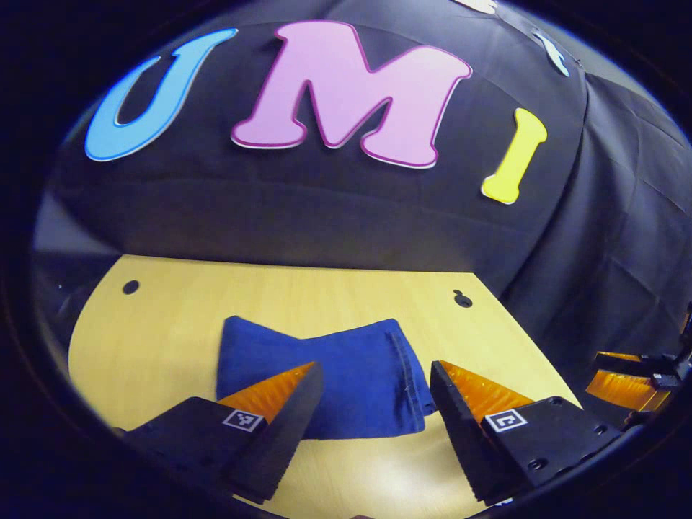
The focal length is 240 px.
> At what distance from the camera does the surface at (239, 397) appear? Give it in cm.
About 8.1 cm
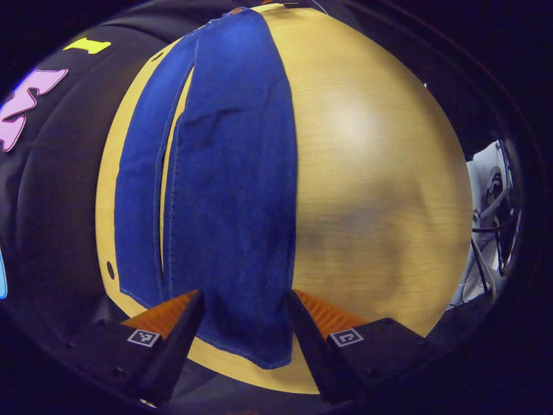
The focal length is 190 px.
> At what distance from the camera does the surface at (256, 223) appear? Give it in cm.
About 14.2 cm
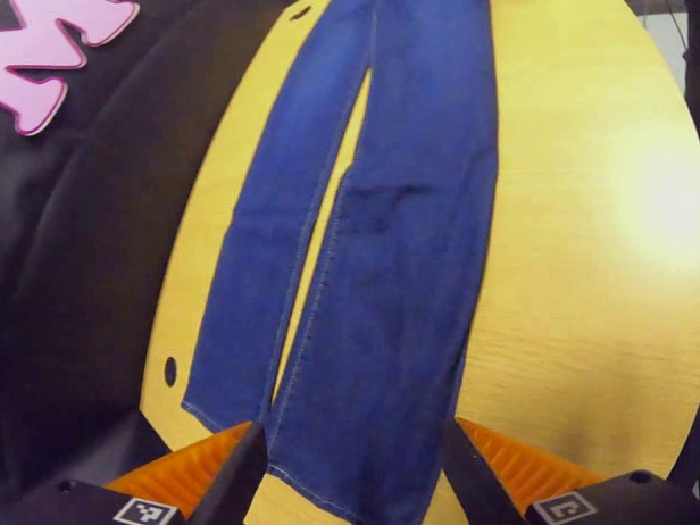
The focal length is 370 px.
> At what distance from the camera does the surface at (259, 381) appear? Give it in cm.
About 32.5 cm
